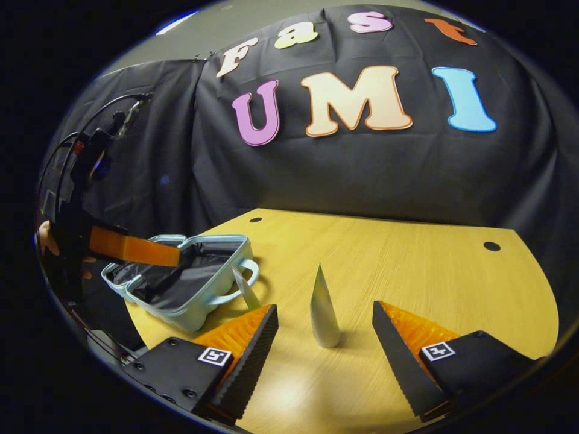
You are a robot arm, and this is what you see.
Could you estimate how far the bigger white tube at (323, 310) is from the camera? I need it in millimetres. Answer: 181
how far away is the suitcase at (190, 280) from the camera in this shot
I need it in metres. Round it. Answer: 0.43
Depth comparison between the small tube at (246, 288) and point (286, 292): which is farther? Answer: point (286, 292)
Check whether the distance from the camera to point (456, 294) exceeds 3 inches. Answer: Yes.
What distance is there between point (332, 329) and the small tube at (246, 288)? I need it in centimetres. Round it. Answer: 13
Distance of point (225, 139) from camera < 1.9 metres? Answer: Yes.
